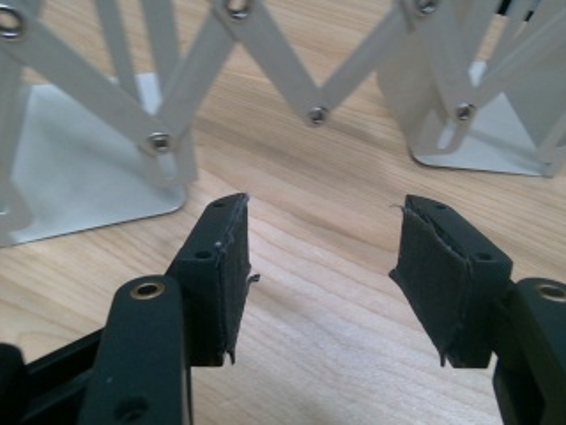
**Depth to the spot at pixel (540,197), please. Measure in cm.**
21.5 centimeters.

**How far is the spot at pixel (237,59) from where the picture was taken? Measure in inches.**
11.7 inches.

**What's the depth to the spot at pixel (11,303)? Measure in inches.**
6.3 inches.

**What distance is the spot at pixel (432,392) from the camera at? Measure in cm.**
14.4 centimeters.

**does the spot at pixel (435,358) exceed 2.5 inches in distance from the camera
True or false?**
True.

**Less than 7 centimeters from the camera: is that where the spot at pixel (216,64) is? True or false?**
False.

